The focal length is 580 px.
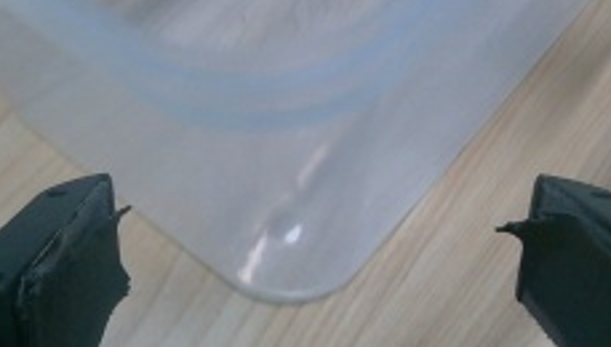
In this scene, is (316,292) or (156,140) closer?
(316,292)

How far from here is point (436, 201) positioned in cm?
20.4

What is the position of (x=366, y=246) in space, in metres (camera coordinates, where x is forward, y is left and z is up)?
(0.193, -0.020, -0.025)

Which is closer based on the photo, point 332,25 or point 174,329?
point 174,329

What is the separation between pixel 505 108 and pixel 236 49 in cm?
11.4

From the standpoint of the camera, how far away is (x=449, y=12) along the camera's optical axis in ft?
0.864

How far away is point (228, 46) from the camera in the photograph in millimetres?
256

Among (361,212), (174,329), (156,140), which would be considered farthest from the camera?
(156,140)

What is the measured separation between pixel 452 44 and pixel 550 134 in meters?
0.059

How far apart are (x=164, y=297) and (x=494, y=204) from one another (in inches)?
4.58

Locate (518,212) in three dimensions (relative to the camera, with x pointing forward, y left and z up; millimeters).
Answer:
(200, -72, -13)

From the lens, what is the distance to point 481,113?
228mm

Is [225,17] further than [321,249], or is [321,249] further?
[225,17]

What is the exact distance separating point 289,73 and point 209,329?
114mm

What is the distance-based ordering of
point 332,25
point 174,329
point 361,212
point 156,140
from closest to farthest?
point 174,329 → point 361,212 → point 156,140 → point 332,25

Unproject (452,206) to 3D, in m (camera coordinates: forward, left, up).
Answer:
(0.202, -0.050, -0.012)

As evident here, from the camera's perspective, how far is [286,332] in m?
0.177

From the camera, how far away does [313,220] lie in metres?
0.201

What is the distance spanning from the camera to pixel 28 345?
0.068m

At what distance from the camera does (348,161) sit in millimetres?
216

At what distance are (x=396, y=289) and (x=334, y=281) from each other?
0.064ft

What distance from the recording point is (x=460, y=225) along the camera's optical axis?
0.198 m
